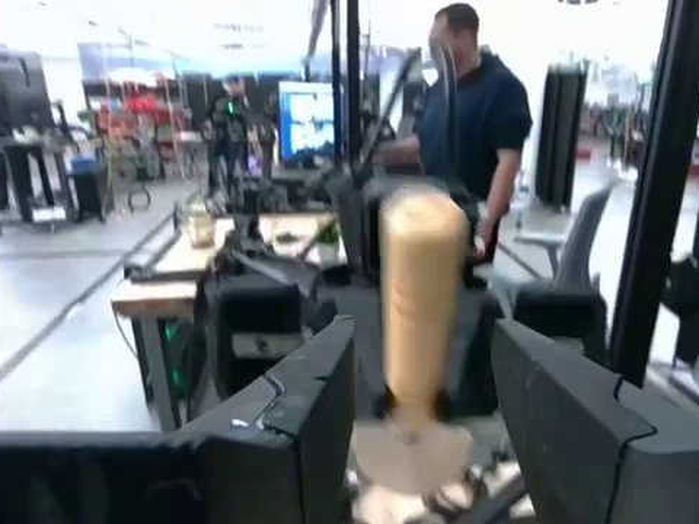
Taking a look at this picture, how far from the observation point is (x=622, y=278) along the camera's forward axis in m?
0.475

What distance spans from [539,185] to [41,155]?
222.59 inches

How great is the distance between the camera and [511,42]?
491.0 cm

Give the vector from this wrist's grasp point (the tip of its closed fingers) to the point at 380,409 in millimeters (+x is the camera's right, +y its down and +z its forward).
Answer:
(-7, 29, 48)

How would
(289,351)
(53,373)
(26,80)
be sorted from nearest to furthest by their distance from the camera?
(289,351) < (53,373) < (26,80)

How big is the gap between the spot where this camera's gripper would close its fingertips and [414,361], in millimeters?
27

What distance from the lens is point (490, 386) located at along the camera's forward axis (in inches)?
8.44

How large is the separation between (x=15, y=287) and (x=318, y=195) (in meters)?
2.872

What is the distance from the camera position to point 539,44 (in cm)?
489.0

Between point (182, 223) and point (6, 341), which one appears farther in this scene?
point (6, 341)

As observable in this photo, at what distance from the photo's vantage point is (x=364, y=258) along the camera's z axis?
1.018ft

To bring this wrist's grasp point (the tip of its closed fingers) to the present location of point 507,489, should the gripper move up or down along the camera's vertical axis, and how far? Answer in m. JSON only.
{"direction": "down", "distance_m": 0.253}

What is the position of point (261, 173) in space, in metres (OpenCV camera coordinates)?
(-0.475, -0.481, 2.620)

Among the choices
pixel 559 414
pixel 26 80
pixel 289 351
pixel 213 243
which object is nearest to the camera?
pixel 559 414

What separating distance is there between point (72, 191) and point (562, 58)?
18.701 ft

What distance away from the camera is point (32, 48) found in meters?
5.269

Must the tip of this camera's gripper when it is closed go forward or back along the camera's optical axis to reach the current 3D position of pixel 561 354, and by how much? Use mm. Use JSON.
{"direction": "back", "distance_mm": 27}

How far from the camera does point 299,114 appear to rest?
2.796m

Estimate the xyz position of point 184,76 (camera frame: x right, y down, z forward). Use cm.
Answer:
(-183.7, -207.9, 541.4)

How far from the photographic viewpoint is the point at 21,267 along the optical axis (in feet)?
14.335

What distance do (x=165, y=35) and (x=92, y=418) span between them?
14.513ft

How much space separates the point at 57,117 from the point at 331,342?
6.446 metres

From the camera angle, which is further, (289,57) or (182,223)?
(289,57)

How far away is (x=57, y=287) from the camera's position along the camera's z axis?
3902 mm

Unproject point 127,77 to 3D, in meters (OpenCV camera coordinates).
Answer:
(-2.468, -2.059, 5.438)

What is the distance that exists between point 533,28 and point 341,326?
18.699 feet
